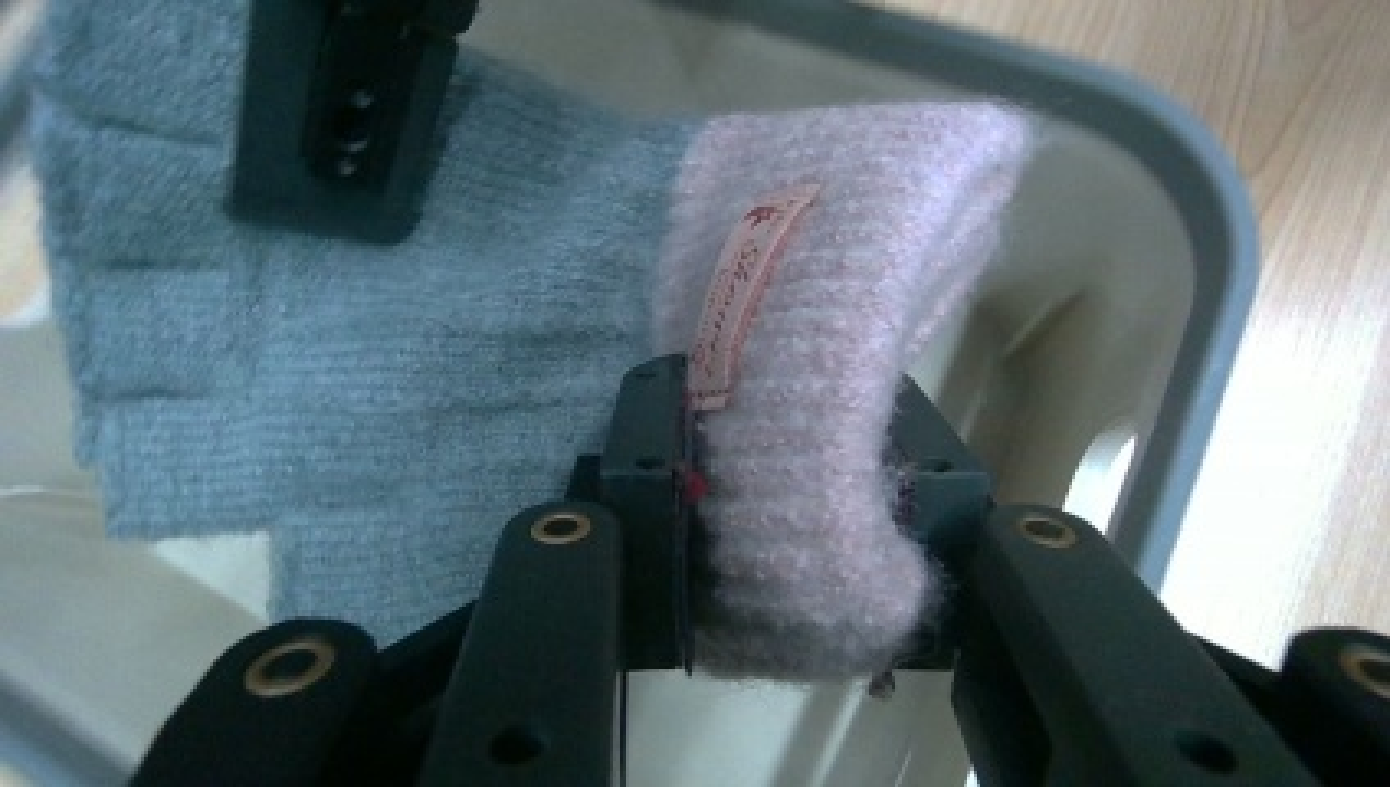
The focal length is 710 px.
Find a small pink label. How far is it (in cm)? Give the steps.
Location: (752, 286)
Edges: (692, 406), (783, 188)
Span in pixels = sqrt((783 - 692)^2 + (406 - 188)^2) = 236 px
Real span: about 3.4 cm
Depth = focal length * real span / span in pixels = 710 * 3.4 / 236 = 10.2 cm
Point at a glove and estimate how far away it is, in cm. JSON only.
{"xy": [378, 359], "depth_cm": 10.8}
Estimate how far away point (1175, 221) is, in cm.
12.9
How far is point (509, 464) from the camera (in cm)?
10.2
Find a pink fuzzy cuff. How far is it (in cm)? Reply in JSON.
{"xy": [853, 260], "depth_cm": 8.7}
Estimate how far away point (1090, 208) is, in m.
0.153
